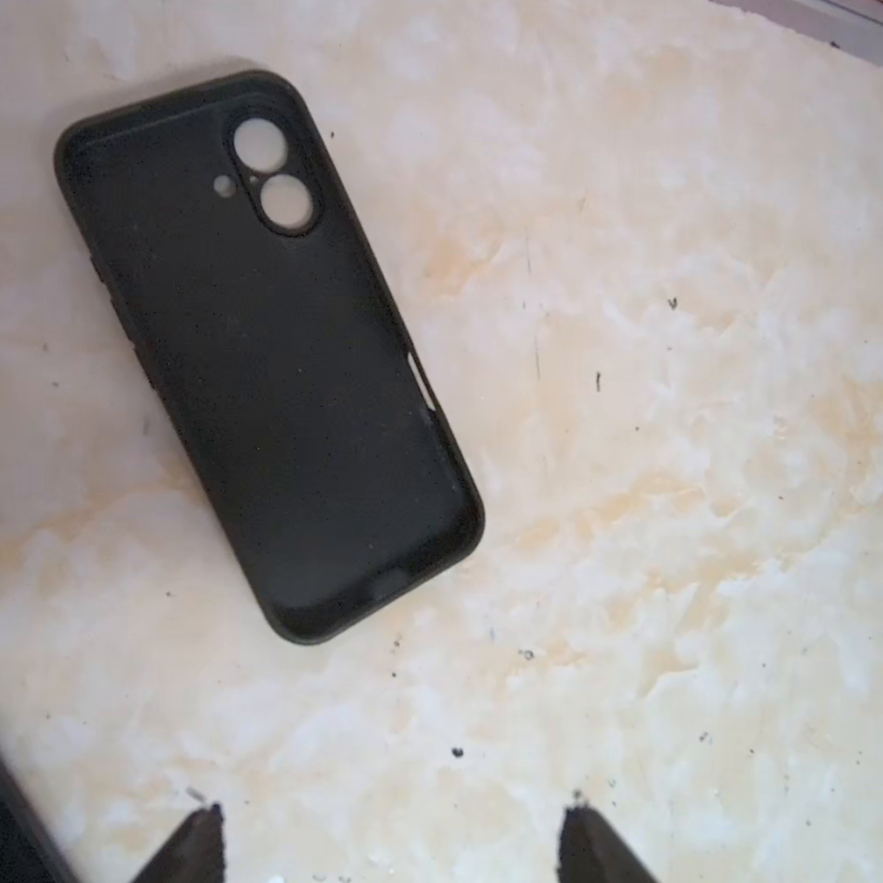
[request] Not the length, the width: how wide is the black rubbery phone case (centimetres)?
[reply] 7.6 centimetres or so.
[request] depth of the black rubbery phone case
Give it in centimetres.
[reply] Somewhere near 17.7 centimetres.
